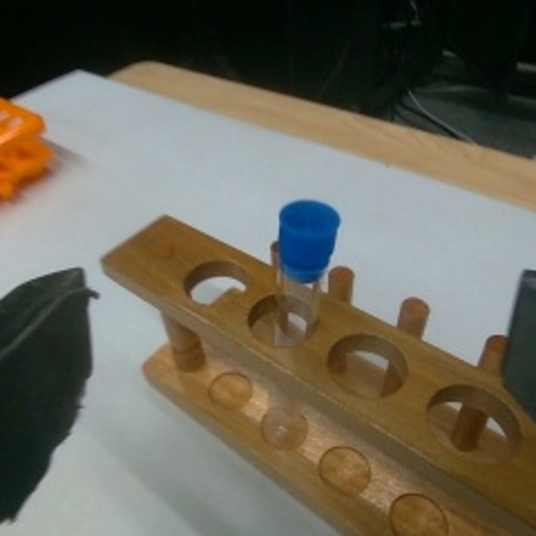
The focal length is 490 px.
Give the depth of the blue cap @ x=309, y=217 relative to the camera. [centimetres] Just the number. 12.9
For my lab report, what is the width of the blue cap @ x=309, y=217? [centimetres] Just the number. 1.4
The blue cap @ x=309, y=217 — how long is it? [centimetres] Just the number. 2.2
